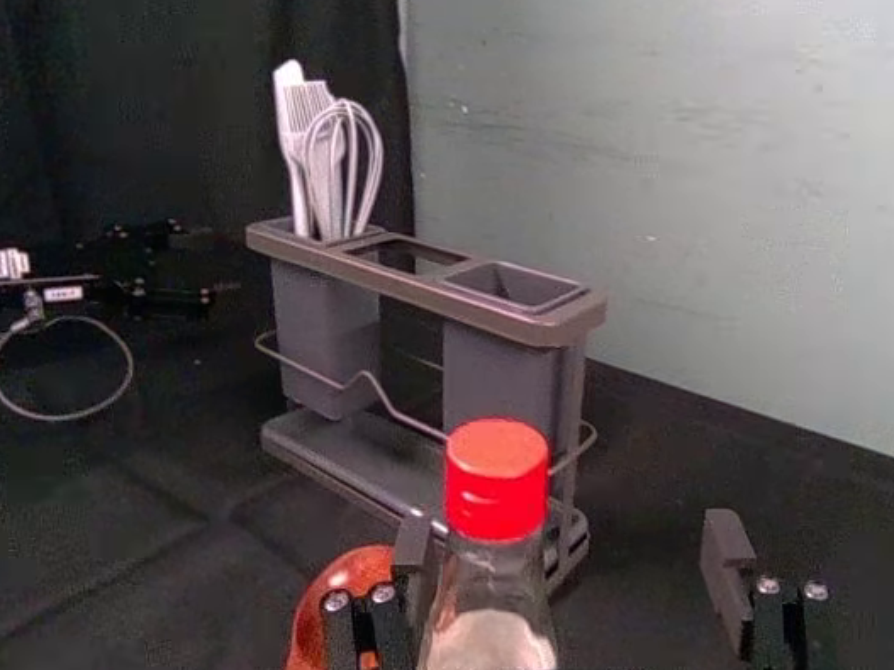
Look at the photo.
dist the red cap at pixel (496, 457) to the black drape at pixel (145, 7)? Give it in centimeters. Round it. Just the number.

88

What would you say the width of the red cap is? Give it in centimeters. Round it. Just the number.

3

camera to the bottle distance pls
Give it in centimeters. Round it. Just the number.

18

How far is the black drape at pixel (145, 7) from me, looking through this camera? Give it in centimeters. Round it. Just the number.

82

